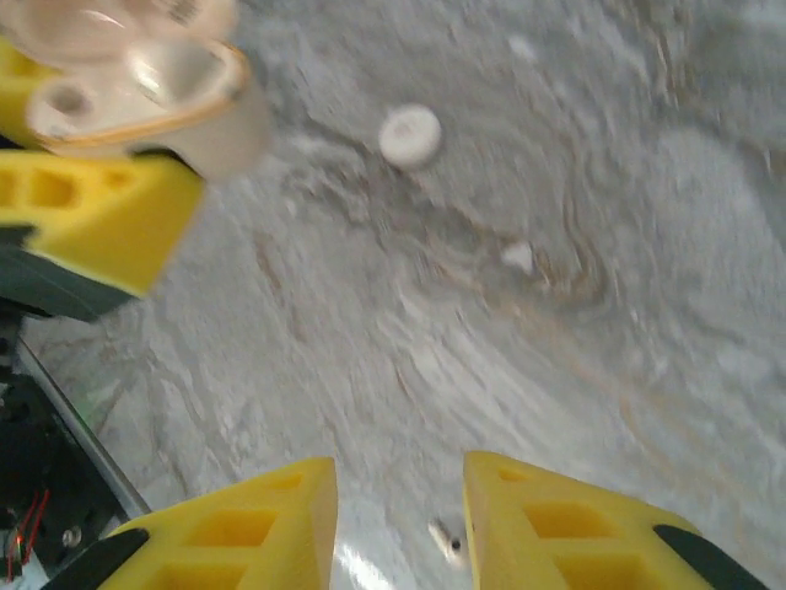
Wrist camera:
If the small white disc located at column 410, row 134 is tapped gently on its left side as the camera sees it, so it shifts a bit, are the earbud located at column 167, row 68 and the small white disc located at column 410, row 134 closer together or further apart afterwards?
(A) further apart (B) closer together
(A)
Hit the earbud located at column 167, row 68 from its left side, as seen in the image: would it move toward the picture's middle?
(A) yes (B) no
(A)
At a constant speed, which of the small white disc located at column 410, row 134 or the earbud located at column 167, row 68 would the camera reach sooner if heading straight for it?
(A) the earbud (B) the small white disc
(A)
